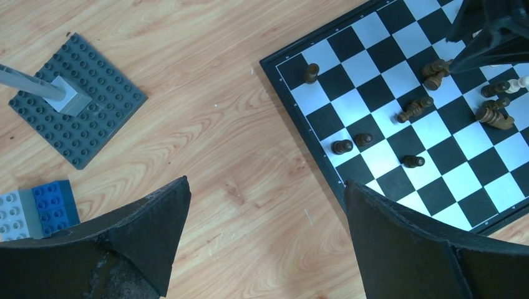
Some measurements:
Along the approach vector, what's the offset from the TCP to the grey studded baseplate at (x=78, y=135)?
The grey studded baseplate at (x=78, y=135): 15.0 centimetres.

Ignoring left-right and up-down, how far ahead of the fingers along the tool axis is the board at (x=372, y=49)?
About 22.5 centimetres, forward only.

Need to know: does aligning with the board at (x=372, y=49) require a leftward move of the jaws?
no

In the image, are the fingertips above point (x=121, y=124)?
No.

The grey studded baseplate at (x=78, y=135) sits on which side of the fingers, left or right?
Going by the photo, left.

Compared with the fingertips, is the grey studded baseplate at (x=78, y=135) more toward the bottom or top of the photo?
The grey studded baseplate at (x=78, y=135) is nearer the top of the photo than the fingertips.

